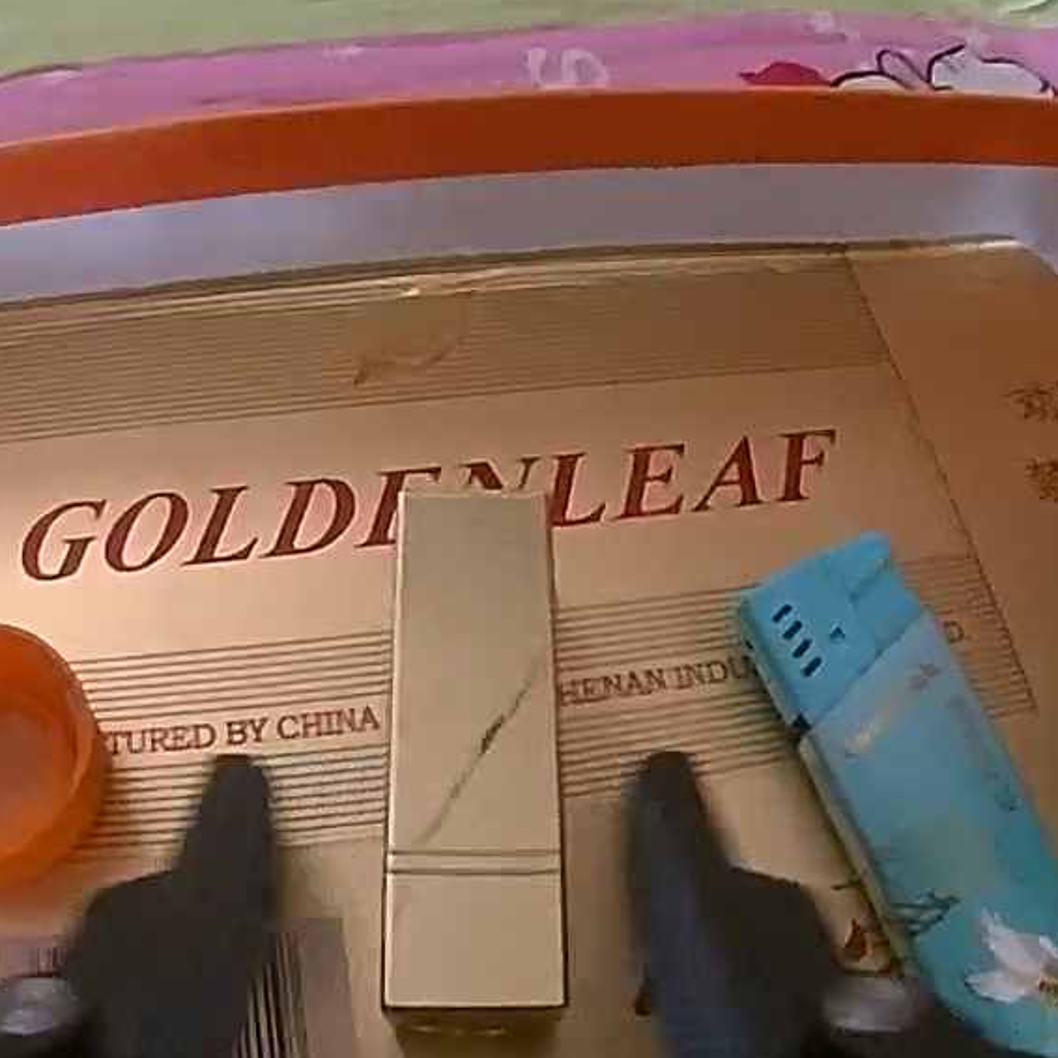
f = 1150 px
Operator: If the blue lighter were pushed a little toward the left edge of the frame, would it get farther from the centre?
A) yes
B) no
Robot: B
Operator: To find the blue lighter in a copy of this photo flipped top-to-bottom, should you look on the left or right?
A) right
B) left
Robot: A
